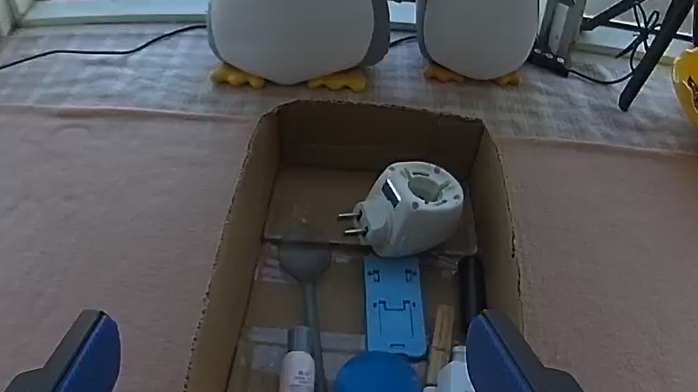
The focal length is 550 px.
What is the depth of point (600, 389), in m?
0.29
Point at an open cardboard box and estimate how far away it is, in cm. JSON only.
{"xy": [234, 238], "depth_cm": 33.7}
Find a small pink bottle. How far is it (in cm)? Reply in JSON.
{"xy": [296, 388], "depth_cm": 28.8}
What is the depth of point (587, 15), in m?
0.58
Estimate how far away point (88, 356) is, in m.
0.09
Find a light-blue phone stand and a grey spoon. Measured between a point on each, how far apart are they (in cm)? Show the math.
Light-blue phone stand: pixel (393, 309), depth: about 33.9 cm
Grey spoon: pixel (314, 335), depth: about 32.9 cm
Offset in the image plane: about 5.3 cm
Depth offset = 33.9 - 32.9 = 1.0 cm
Total distance = sqrt(offset in the image plane^2 + depth offset^2) = sqrt(5.3^2 + 1.0^2) = 5.4 cm
